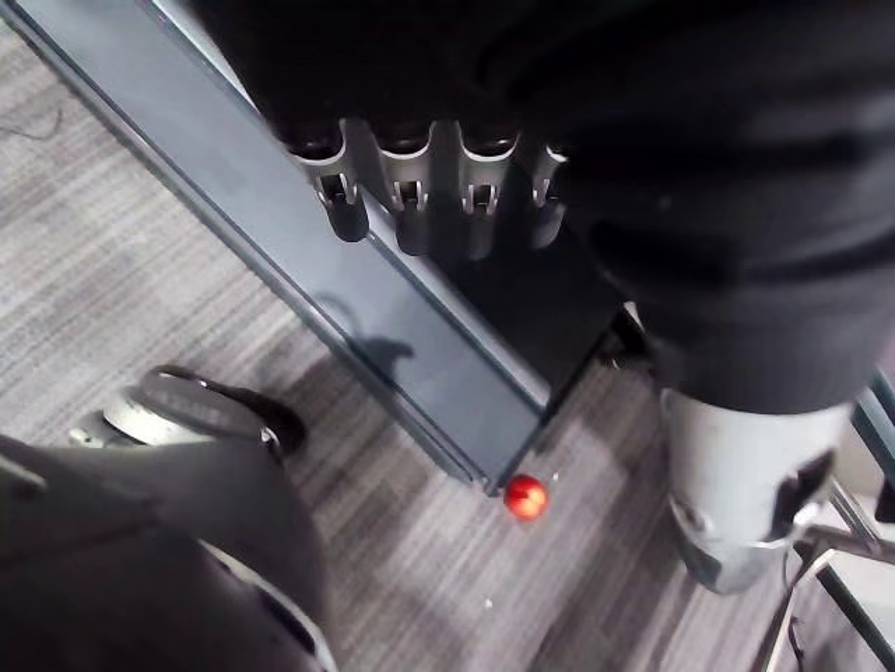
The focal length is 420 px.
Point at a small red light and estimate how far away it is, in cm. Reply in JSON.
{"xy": [526, 497], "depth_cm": 57.5}
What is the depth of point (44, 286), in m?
0.480
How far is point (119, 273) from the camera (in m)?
0.508
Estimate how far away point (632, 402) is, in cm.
77.2
